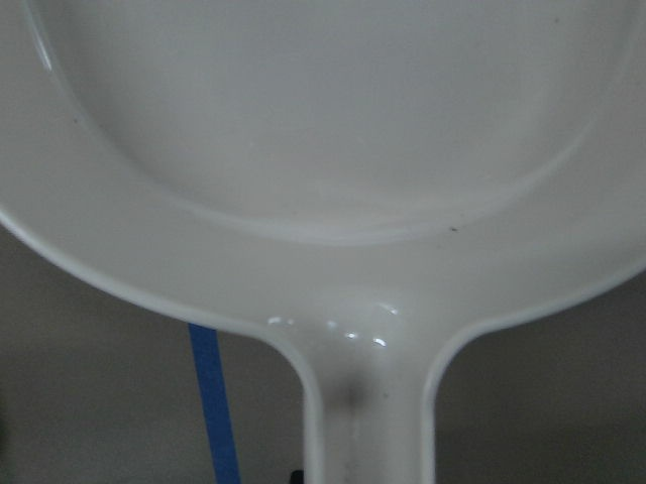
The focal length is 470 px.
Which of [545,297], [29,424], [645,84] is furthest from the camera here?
[29,424]

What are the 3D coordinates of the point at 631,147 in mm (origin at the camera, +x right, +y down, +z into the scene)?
(93, -29, 142)

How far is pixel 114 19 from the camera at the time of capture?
14.7cm

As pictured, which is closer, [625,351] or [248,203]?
[248,203]

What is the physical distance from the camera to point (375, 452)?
0.368 ft

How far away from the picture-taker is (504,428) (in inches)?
7.90

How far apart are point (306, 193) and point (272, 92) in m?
0.035

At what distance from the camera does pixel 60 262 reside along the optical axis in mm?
111

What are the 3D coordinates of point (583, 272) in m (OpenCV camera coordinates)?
(0.069, 0.007, 0.124)

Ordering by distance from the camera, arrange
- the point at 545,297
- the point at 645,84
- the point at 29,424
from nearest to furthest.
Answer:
the point at 545,297 < the point at 645,84 < the point at 29,424

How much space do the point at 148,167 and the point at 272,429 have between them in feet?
0.377

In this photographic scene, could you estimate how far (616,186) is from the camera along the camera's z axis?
0.138 metres

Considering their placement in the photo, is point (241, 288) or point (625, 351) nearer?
point (241, 288)

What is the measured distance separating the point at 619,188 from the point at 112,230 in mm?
145

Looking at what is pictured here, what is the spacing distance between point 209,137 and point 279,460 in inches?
5.29

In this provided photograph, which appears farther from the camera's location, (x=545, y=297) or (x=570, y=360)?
(x=570, y=360)

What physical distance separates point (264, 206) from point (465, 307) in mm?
72

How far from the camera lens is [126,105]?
0.150 metres

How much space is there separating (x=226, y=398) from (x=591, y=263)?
141 mm

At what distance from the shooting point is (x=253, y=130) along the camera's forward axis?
156 millimetres

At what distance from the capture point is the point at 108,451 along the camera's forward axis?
7.59 inches

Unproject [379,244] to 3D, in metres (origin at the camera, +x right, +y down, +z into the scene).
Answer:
(0.018, 0.000, 0.151)

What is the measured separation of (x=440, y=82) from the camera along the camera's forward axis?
0.512 feet
